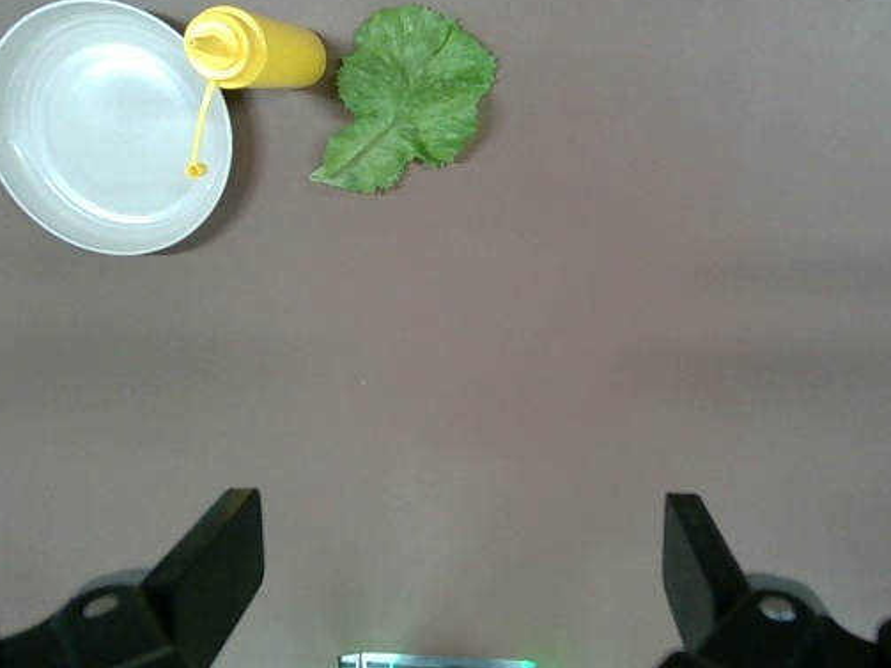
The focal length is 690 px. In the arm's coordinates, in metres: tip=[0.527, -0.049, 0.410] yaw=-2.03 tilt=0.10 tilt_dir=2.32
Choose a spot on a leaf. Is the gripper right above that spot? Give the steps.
Leaf: at (417, 75)
Where the gripper would land: (514, 226)
Error right in the picture: about -0.072 m
Error up in the picture: about 0.121 m
Picture right, in the arm's axes = (cos(yaw), sin(yaw)) = (cos(-2.03), sin(-2.03)) = (-0.443, -0.896)
Picture up, in the arm's axes = (-sin(yaw), cos(yaw)) = (0.896, -0.443)
Move = error right * picture right + error up * picture up = -0.072 * (-0.443, -0.896) + 0.121 * (0.896, -0.443) = (0.140, 0.011) m
New position = tip + move = (0.527, -0.049) + (0.140, 0.011) = (0.667, -0.038) m
Length of the move = sqrt(0.140^2 + 0.011^2) = 0.140 m
Lined up (within 0.02 m)? 0.140 >= 0.02, so no
